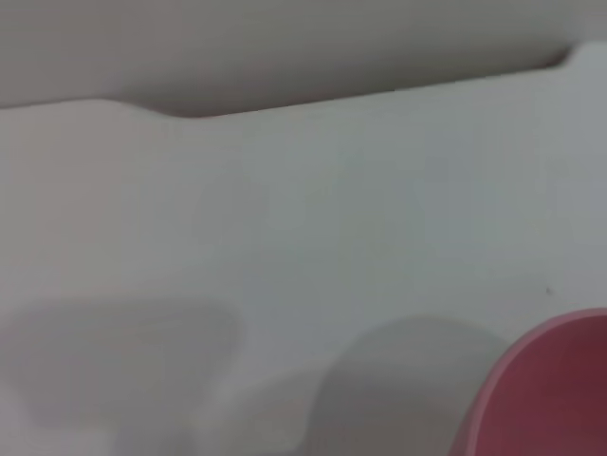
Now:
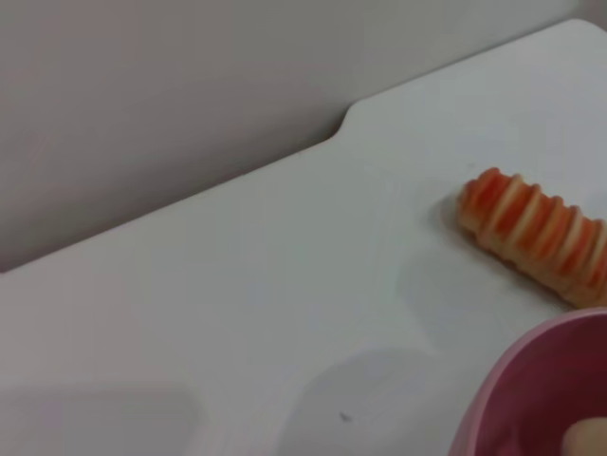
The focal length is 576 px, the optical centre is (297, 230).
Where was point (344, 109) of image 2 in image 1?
[567, 47]
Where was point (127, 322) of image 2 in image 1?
[374, 170]
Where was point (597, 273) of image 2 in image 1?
out of view
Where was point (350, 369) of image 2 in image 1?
[555, 257]
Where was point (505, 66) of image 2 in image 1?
out of view
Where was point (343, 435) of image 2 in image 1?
[545, 305]
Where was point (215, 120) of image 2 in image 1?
[469, 21]
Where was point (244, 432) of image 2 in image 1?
[463, 277]
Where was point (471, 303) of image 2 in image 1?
out of view
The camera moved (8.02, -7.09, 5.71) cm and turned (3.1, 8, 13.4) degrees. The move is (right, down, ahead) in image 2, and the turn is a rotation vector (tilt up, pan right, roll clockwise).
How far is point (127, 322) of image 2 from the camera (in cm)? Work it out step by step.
In image 1: (374, 170)
Lens distortion: small
Corrected for the turn = (374, 170) rotated by (-3.1, -8, -13.4) degrees = (281, 195)
Disparity in x = 281 - 127 = 154 px
Pixels from centre = 281 - 297 = -16 px
Depth = (focal length * move right - pixels from centre * move ahead) / disparity = (576 * 8.02 - (-16) * 5.71) / 154 = (4619.52 - (-91.36)) / 154 = 4710.88 / 154 = 30.6 cm
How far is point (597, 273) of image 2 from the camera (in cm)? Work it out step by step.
In image 1: out of view, so can't triangulate
Depth ≈ 35.6 cm
